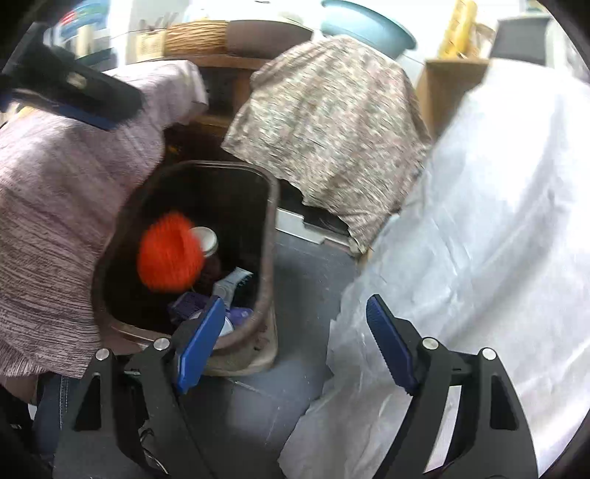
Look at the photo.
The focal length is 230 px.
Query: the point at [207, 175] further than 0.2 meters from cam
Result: Yes.
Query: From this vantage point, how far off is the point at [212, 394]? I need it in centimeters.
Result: Roughly 52.8 centimeters.
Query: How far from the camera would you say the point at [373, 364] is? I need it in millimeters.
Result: Roughly 354 millimeters.
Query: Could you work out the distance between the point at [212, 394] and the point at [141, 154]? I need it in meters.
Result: Roughly 0.653 meters.
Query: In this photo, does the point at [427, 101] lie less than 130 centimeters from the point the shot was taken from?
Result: Yes.
